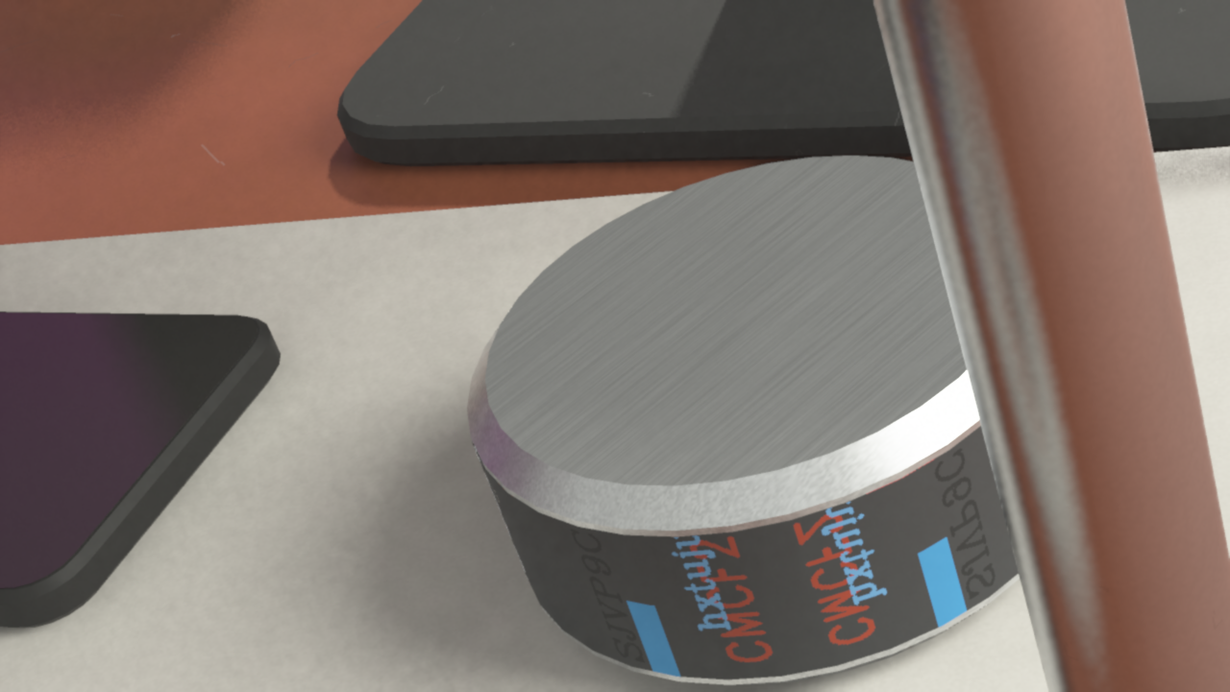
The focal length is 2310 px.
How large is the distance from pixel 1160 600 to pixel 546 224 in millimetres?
226

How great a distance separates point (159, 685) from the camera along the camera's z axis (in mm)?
348

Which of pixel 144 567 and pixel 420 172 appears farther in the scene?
pixel 420 172

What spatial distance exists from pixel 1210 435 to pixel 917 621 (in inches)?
2.21

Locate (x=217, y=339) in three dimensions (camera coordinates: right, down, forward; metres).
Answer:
(-0.071, -0.001, 0.412)

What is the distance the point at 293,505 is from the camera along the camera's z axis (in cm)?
37.7

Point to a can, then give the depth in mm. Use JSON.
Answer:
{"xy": [746, 431], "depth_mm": 297}

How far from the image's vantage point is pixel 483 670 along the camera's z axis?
0.329m

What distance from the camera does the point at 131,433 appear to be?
0.394 m

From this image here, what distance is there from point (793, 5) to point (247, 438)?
0.497 ft

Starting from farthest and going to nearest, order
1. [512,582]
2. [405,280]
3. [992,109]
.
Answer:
[405,280], [512,582], [992,109]

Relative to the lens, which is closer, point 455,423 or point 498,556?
point 498,556

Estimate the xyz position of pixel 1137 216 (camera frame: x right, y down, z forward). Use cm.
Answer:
(4.4, -1.1, 19.7)

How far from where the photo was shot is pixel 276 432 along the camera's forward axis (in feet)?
1.302

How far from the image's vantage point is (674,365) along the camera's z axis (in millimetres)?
314

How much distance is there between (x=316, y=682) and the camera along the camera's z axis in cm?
33.8

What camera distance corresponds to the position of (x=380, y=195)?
1.573 feet

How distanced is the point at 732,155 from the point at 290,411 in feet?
0.337
